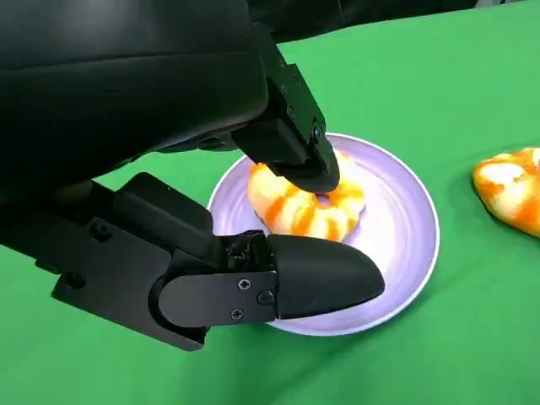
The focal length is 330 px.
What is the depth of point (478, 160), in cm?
33.8
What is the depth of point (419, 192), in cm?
30.0
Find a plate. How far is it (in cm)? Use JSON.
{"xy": [396, 232], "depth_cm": 29.7}
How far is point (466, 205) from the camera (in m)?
0.312
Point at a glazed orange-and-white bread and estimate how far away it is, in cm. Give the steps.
Pixel: (289, 210)
Endpoints: (255, 210), (362, 191)
Span in the image = sqrt((362 - 255)**2 + (210 - 191)**2) = 109 px
Physical span ~ 9.3 cm
Depth = focal length * physical span / span in the image = 330 * 9.3 / 109 = 28.2 cm
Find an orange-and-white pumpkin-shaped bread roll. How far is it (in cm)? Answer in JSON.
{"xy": [507, 179], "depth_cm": 28.6}
